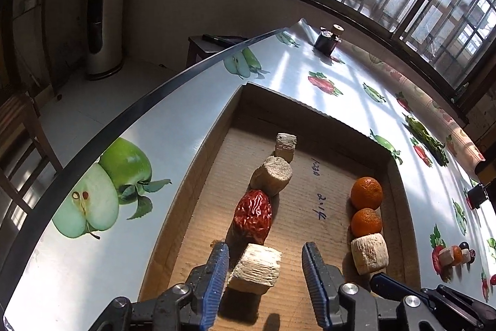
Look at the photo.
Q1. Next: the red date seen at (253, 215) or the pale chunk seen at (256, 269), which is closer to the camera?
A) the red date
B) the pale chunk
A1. B) the pale chunk

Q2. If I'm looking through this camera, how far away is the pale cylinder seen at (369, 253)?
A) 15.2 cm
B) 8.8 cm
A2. A) 15.2 cm

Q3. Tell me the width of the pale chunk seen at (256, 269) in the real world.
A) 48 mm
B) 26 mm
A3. B) 26 mm

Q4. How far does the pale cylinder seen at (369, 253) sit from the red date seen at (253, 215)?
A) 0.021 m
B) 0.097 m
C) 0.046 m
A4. B) 0.097 m

